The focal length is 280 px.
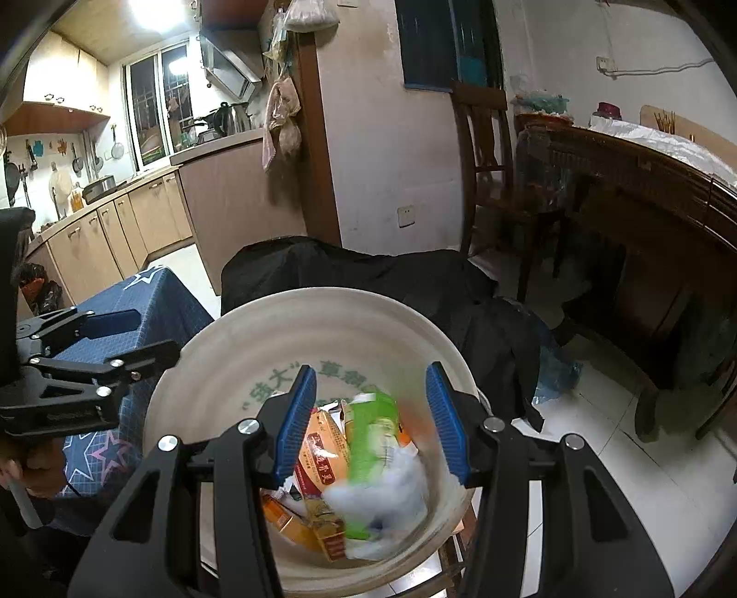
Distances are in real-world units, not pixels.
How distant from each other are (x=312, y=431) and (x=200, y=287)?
1592 mm

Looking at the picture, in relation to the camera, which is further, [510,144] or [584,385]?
[510,144]

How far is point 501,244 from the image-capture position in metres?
1.489

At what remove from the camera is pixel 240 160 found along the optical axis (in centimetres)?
97.4

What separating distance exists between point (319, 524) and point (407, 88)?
1267 millimetres

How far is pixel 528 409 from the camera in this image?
65.0 cm

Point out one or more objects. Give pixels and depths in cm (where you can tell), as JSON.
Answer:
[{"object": "white plastic bag", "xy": [382, 497]}, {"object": "orange-red box", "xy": [322, 450], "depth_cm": 26.7}, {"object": "green packet", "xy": [371, 437], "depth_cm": 25.1}, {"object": "cream plastic bucket", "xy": [322, 295], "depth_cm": 26.1}]

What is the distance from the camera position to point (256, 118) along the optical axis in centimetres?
156.4

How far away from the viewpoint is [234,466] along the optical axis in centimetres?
5.7

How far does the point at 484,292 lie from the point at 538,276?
42.0cm

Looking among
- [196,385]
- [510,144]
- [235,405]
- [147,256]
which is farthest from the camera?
[147,256]

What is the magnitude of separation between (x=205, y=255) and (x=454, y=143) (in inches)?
48.84

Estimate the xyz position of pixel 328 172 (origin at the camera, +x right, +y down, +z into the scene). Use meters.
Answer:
(-0.150, -0.468, 0.925)

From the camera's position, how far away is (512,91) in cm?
106.4

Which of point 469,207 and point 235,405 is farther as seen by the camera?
point 469,207

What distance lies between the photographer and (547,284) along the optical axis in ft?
3.760

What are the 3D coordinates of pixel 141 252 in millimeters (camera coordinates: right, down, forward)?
(-2087, -465, 1915)

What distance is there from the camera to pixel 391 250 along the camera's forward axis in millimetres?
1233
